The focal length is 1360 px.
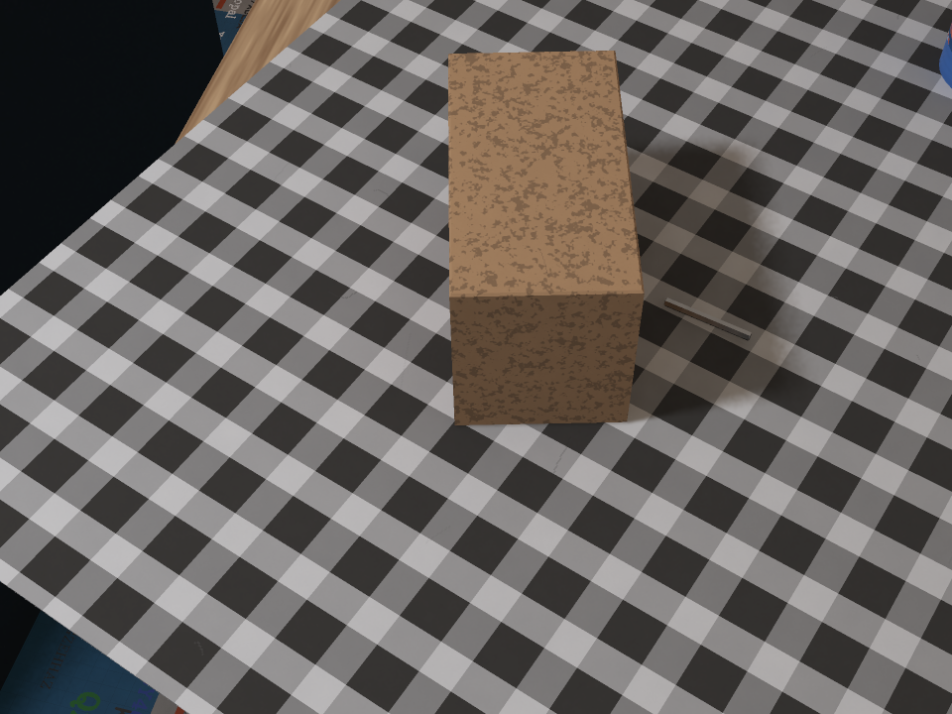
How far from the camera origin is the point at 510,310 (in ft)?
1.47

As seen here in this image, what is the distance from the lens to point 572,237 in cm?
45.5

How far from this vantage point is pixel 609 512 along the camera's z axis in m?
0.48

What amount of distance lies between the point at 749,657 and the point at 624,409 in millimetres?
100

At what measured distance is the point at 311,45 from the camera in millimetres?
632

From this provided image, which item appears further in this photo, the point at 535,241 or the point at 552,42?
the point at 552,42

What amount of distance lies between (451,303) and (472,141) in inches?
2.85

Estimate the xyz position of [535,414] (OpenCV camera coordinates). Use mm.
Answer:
(22, 21, 494)

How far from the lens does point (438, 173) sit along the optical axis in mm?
580

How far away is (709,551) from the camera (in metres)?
0.47

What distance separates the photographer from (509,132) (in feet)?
1.60

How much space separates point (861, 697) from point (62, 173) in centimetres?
92.3

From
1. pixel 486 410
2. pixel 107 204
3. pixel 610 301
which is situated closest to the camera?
pixel 610 301

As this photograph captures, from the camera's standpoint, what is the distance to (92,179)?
4.040 ft

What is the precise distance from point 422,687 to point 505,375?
0.11 m

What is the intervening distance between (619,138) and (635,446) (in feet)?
0.36

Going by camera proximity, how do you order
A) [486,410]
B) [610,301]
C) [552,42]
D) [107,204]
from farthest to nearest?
1. [552,42]
2. [107,204]
3. [486,410]
4. [610,301]

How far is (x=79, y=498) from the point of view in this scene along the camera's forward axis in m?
0.48

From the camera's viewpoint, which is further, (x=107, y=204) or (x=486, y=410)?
(x=107, y=204)

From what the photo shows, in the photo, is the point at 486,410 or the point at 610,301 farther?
the point at 486,410

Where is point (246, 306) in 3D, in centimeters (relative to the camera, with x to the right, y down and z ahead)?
(-9.1, -2.0, 53.6)

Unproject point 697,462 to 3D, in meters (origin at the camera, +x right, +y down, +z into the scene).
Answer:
(0.080, 0.038, 0.489)

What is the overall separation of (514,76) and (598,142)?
0.151 ft
